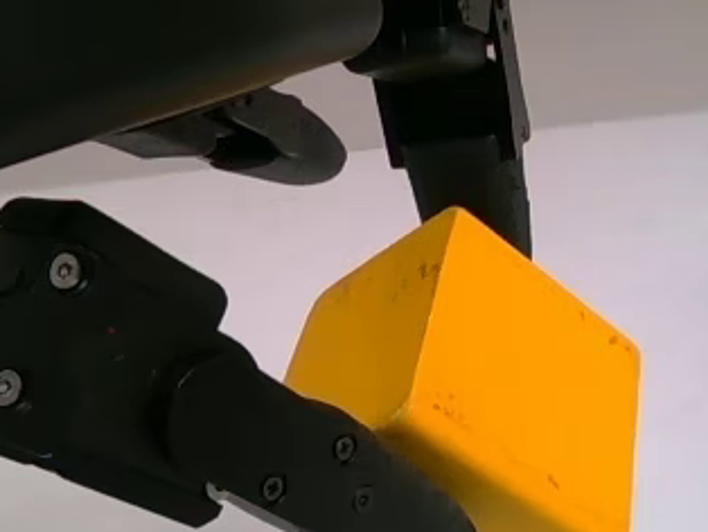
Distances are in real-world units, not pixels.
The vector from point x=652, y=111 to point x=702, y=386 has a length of 8.8in.
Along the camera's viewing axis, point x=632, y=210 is 19.0in out.
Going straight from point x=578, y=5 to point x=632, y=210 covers 4.5in.
